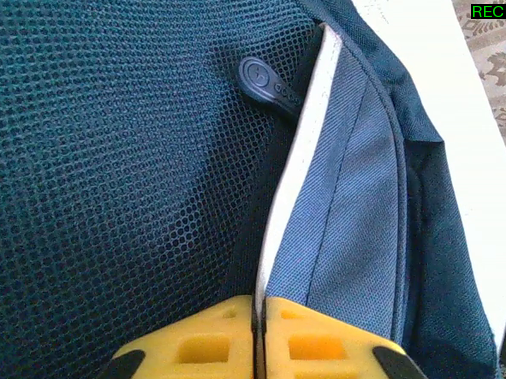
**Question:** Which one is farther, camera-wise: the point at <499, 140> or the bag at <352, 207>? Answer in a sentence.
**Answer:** The point at <499, 140> is deeper.

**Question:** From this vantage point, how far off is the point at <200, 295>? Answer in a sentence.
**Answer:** The point at <200, 295> sits about 9.3 centimetres away.

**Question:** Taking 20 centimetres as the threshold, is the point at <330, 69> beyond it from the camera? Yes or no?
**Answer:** No.

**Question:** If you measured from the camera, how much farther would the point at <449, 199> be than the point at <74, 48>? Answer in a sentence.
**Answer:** It's 8.3 centimetres deeper.

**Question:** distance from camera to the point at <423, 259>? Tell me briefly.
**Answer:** Close to 16.4 centimetres.

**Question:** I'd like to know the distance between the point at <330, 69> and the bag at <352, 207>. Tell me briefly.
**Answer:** Around 4.9 centimetres, point to point.

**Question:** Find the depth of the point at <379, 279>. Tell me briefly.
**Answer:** Approximately 11.8 centimetres.

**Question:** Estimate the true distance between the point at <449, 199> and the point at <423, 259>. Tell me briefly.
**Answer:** Approximately 3.2 centimetres.

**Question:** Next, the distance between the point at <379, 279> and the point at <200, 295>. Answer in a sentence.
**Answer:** It comes to 6.5 centimetres.

